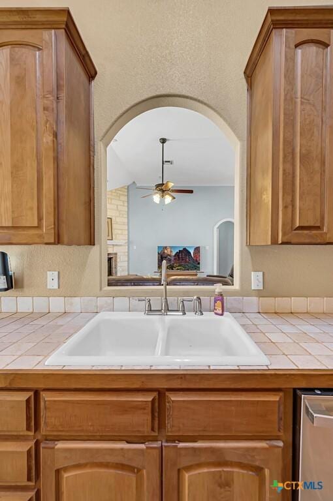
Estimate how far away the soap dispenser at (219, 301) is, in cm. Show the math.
Edge pixels: (219, 283), (218, 315)
Physical size ≈ 17.4 cm
Size in the image = √((219 - 218)² + (315 - 283)²) = 32 px
Focal length ≈ 270 px
Distance from the camera = focal length × physical size / size in the image = 270 × 17.4 / 32 = 146.8 cm
